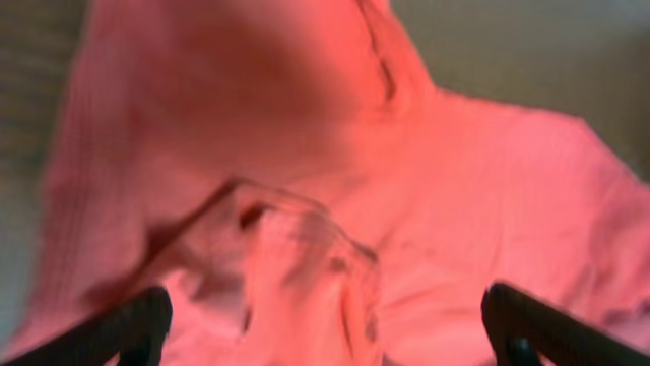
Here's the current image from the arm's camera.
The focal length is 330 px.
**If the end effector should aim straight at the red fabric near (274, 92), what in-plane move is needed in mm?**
Left by 31 millimetres, then up by 34 millimetres.

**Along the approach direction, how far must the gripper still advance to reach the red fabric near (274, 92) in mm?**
134 millimetres.

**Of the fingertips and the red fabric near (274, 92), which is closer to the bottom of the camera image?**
The fingertips.

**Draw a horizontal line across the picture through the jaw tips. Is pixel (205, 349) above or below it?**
Below.

